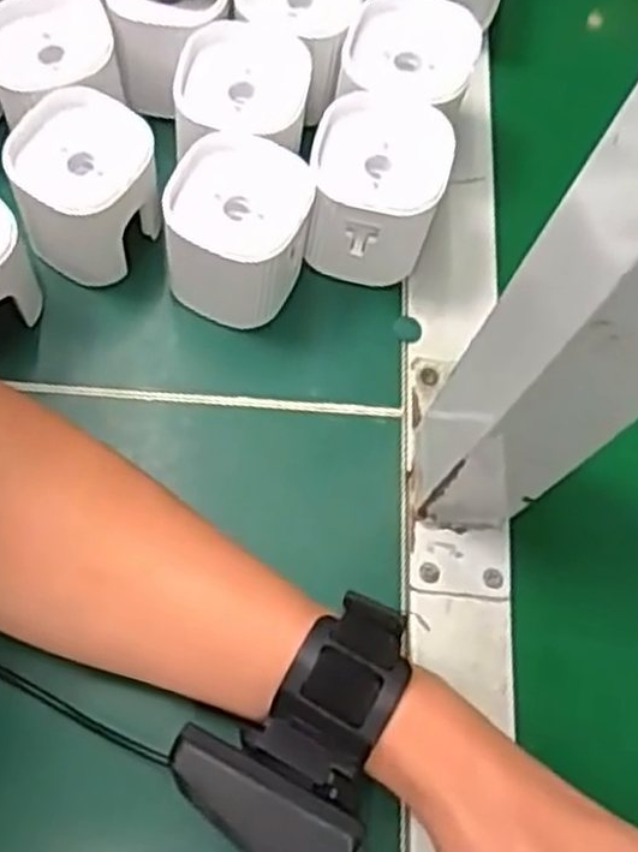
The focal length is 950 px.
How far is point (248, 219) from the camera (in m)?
0.367
